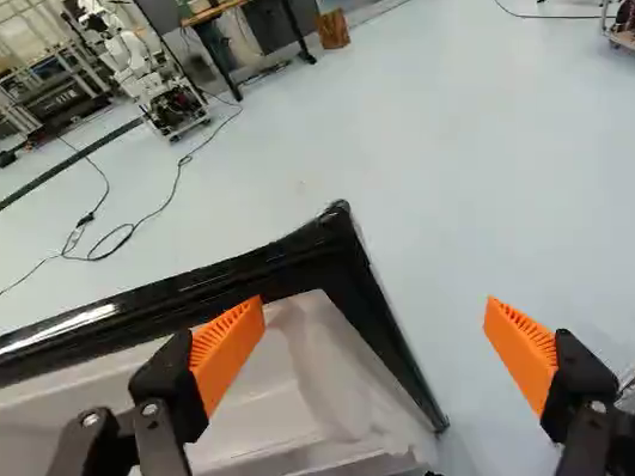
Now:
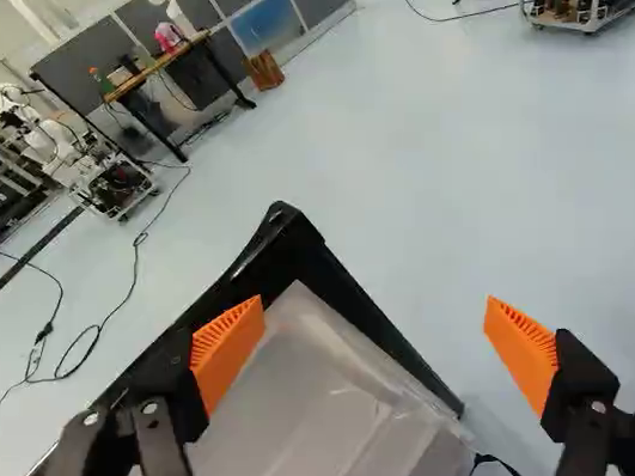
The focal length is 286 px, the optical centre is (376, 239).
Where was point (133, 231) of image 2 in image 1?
[180, 152]
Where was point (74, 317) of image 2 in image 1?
[114, 213]
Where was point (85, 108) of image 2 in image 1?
[163, 28]
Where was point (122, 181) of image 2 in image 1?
[181, 104]
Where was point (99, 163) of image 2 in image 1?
[164, 82]
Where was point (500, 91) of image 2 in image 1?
[553, 100]
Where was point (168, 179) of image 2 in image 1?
[220, 113]
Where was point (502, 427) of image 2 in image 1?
[448, 392]
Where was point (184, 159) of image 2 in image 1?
[239, 98]
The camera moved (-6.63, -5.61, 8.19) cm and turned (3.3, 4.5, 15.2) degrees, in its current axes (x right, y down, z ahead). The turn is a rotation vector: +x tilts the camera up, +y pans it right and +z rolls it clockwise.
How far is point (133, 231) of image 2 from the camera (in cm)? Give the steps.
Same point in image 1: (180, 152)
Lens distortion: small
Without the rotation = (180, 152) rotated by (-3.3, -4.5, -15.2) degrees = (133, 225)
Parallax in y = 225 − 231 = -6 px, too small to triangulate
Depth ≈ 223.7 cm
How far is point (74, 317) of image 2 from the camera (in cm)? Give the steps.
Same point in image 1: (114, 213)
Lens distortion: too large to triangulate
Depth ≈ 179.2 cm
